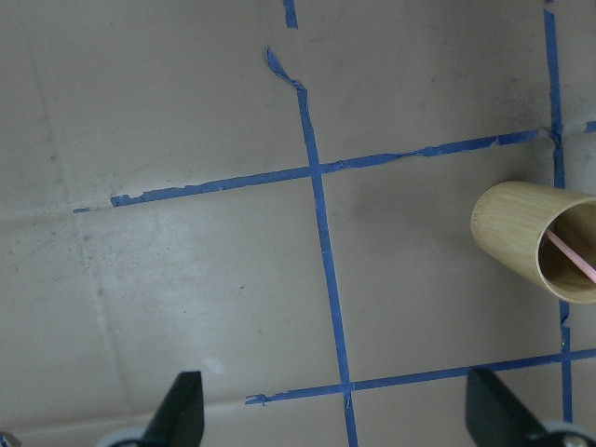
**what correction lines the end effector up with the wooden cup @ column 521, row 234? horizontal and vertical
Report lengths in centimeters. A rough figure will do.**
16 cm right, then 3 cm up

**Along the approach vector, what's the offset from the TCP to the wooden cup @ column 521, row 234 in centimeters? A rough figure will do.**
17 cm

